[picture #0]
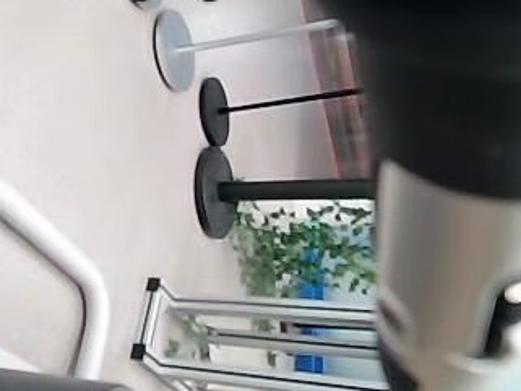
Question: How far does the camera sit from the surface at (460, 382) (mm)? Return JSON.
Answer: {"estimate_mm": 90}

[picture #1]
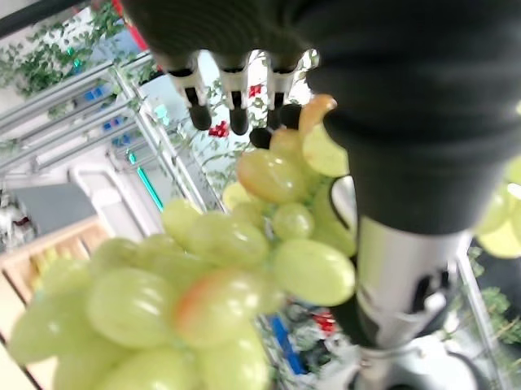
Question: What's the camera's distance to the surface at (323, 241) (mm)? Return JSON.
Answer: {"estimate_mm": 116}

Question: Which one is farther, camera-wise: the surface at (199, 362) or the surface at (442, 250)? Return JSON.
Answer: {"estimate": "surface at (199, 362)"}

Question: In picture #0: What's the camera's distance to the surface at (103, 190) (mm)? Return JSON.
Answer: {"estimate_mm": 1130}

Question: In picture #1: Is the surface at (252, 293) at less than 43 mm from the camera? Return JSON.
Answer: {"estimate": false}

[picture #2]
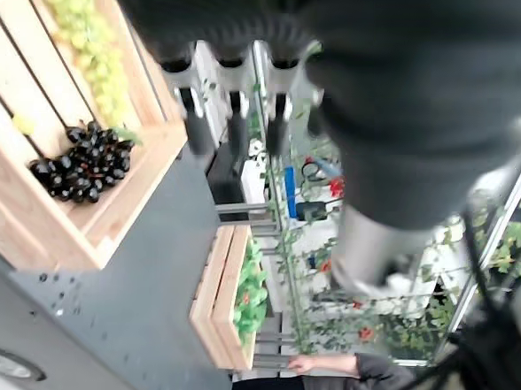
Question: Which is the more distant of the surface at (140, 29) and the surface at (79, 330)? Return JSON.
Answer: {"estimate": "surface at (79, 330)"}

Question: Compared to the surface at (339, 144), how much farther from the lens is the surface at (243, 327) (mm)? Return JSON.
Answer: {"estimate_mm": 804}

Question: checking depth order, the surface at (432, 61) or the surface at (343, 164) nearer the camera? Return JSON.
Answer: {"estimate": "surface at (432, 61)"}

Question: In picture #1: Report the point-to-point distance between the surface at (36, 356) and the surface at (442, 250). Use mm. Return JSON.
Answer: {"estimate_mm": 136}

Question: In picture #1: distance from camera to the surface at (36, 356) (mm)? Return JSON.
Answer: {"estimate_mm": 91}

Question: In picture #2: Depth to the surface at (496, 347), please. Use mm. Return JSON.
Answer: {"estimate_mm": 149}

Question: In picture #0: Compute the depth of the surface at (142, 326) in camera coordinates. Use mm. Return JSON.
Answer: {"estimate_mm": 1232}

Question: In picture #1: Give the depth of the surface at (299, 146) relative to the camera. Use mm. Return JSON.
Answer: {"estimate_mm": 127}

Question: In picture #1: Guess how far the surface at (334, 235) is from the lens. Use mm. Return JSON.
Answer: {"estimate_mm": 114}

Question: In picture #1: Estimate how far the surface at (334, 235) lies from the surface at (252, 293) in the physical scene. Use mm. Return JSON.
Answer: {"estimate_mm": 45}

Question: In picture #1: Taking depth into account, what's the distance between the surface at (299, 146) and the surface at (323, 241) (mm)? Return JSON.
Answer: {"estimate_mm": 48}

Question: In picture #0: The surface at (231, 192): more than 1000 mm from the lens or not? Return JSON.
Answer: {"estimate": true}

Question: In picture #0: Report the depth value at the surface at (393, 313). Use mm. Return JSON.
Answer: {"estimate_mm": 90}

